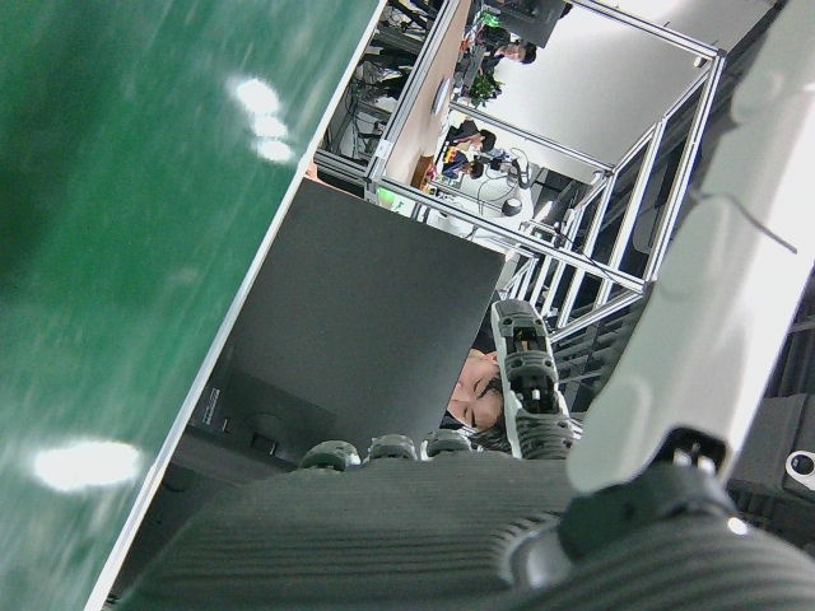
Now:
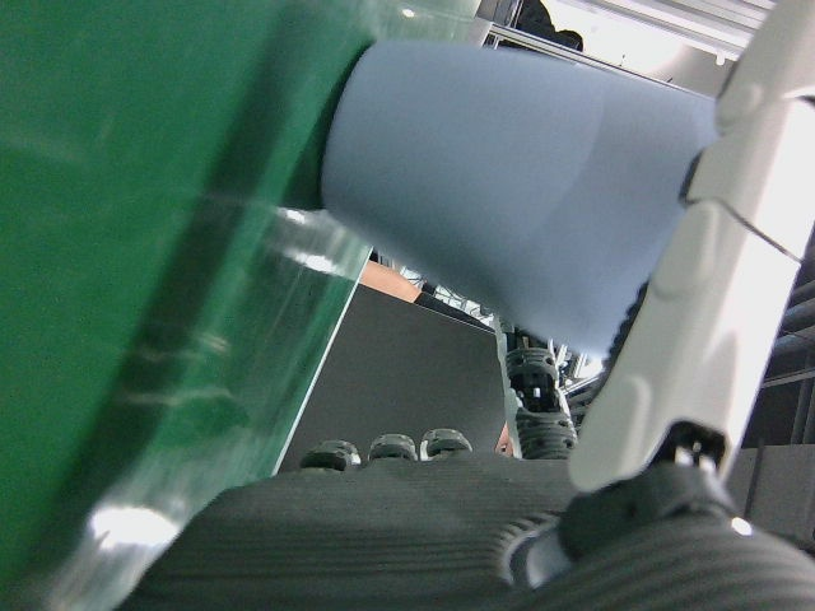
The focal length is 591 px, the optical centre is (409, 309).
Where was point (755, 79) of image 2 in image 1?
moved
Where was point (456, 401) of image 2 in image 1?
[431, 308]
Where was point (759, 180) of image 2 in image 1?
moved
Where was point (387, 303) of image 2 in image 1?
[364, 209]
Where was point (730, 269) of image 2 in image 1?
moved
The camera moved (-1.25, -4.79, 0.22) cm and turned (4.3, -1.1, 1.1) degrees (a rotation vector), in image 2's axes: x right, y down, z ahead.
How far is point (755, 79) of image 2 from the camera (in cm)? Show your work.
Match in image 1: it moved, so can't triangulate
Depth by eye: about 7.7 cm
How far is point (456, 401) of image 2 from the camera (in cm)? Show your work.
Match in image 1: (431, 308)
Lens distortion: small
Without the rotation = (431, 308) rotated by (-4.3, 1.1, -1.1) degrees = (443, 352)
Parallax in y = 352 - 401 = -49 px
Pixels from centre = 352 - 309 = 43 px
Depth = (focal length * move down - pixels from centre * move ahead) / parallax = (591 * (-4.79) - 43 * 0.22) / (-49) = (-2830.89 - 9.46) / (-49) = -2840.35 / (-49) = 58.0 cm
